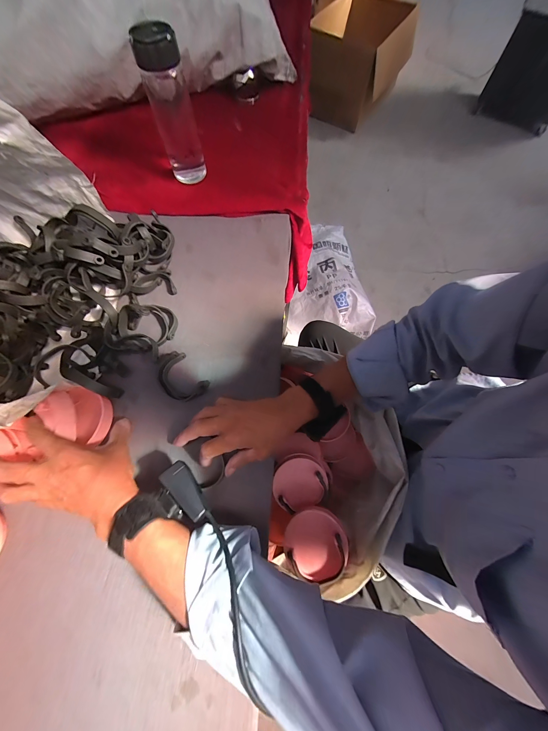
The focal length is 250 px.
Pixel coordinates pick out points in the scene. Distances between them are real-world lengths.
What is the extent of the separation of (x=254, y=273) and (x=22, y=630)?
602mm

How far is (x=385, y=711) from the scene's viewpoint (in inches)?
6.20

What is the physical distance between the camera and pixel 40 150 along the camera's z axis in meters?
0.336

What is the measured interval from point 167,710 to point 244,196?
774mm

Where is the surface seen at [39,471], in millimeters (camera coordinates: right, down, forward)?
(-263, 120, 287)

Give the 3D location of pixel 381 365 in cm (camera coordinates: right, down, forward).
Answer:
(14.4, 0.0, 34.2)

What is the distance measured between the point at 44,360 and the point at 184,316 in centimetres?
22.6

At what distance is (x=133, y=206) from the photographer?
533mm

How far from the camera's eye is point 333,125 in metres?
1.955

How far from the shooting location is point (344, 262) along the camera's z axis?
4.429 ft

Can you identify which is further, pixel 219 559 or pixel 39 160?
pixel 39 160

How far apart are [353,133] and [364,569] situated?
113.50 inches

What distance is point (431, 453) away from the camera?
1.161 ft

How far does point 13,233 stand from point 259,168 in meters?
0.490

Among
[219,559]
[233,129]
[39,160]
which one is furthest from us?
[233,129]

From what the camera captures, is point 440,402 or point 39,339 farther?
point 440,402

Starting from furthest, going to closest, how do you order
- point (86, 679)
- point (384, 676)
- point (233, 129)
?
point (233, 129) → point (86, 679) → point (384, 676)

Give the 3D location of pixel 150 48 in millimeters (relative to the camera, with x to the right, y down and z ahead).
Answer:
(-188, -481, 387)

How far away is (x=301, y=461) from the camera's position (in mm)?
436

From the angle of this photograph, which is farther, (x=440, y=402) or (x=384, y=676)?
(x=440, y=402)

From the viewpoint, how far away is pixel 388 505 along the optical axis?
0.391 m

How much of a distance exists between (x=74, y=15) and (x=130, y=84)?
113 mm

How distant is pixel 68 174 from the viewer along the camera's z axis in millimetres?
384
